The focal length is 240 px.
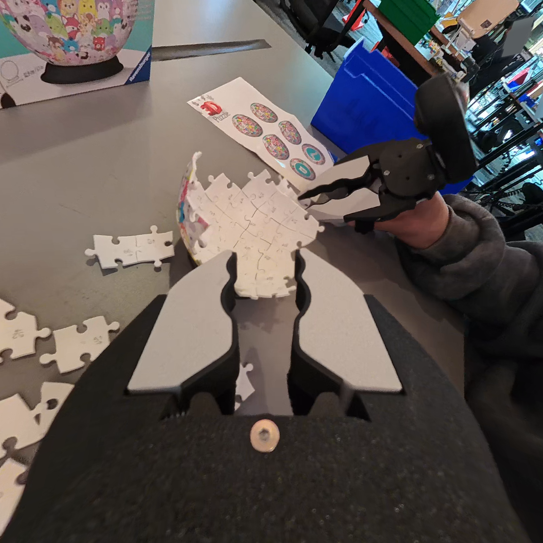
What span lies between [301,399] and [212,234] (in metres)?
0.157

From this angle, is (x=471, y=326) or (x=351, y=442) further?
(x=471, y=326)

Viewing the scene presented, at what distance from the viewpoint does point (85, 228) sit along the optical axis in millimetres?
183

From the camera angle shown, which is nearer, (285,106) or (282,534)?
(282,534)

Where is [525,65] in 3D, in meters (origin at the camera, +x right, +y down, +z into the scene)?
(4.153, -3.376, 3.920)

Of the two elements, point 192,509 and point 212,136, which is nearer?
point 192,509

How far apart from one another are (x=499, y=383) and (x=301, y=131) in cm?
45.3

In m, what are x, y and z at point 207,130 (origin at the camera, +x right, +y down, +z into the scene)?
(-0.080, -0.177, 0.297)

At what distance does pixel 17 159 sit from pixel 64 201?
4.7 cm

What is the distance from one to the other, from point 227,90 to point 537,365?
0.555 m

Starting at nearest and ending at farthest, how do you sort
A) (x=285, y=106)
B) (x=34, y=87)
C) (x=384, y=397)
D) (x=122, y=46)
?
(x=384, y=397) → (x=34, y=87) → (x=122, y=46) → (x=285, y=106)

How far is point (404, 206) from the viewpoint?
25.3 cm

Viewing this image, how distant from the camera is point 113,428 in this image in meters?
0.054

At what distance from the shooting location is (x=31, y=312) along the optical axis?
148 mm

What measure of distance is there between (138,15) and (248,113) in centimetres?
15.9

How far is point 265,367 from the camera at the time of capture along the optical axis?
0.202 m

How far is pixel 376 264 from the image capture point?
1.114 feet

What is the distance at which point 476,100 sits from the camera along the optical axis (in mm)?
4388

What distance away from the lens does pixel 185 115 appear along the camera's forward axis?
11.39 inches

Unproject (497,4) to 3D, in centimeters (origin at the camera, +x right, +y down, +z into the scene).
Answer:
(151.9, -179.9, 160.8)

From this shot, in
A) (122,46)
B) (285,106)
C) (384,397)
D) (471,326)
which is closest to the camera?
(384,397)

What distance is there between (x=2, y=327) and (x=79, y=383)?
0.131m

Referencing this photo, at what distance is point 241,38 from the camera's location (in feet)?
1.488
